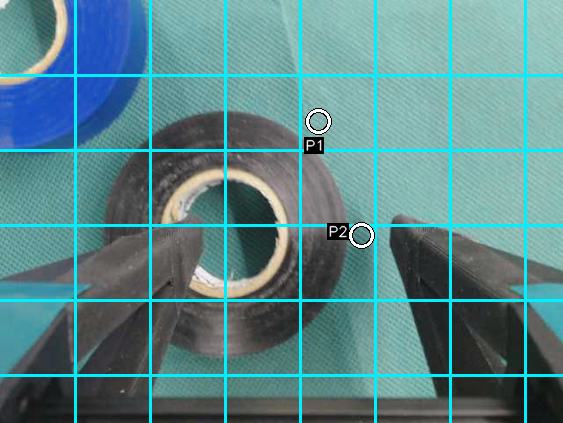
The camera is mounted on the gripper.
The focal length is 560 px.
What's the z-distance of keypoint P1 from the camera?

The camera is 0.176 metres from keypoint P1.

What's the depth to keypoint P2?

Estimated at 0.176 metres.

